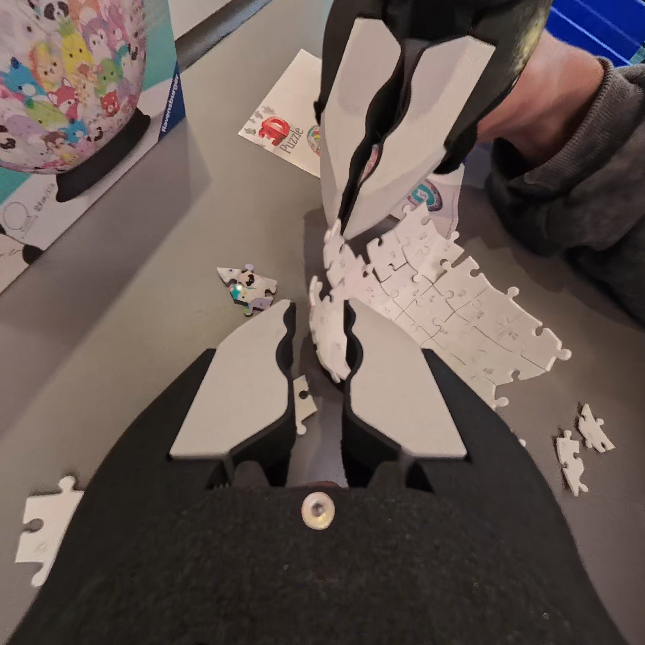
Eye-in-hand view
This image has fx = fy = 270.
Say which is nearer to the lens: the surface at <516, 535> or the surface at <397, 321>.
A: the surface at <397, 321>
B: the surface at <516, 535>
-> B
How much extra distance from the camera does the surface at <113, 188> have compared with the surface at <427, 427>?
A: 0.171 m
B: 0.112 m
-> B
What's the z-distance of the surface at <116, 230> from the camera?
A: 0.099 m
B: 0.172 m
C: 0.033 m
D: 0.057 m
-> B
How far off is the surface at <643, 593> from whoever took this picture?
A: 0.204 m
B: 0.120 m
-> A
Give the depth of the surface at <456, 270> relative to the camera.
A: 0.297 m
B: 0.773 m
C: 0.479 m
D: 0.184 m
-> D
How far apart, point to point, are the surface at <456, 270> and the surface at <397, 321>?
A: 0.052 m
B: 0.092 m
-> A
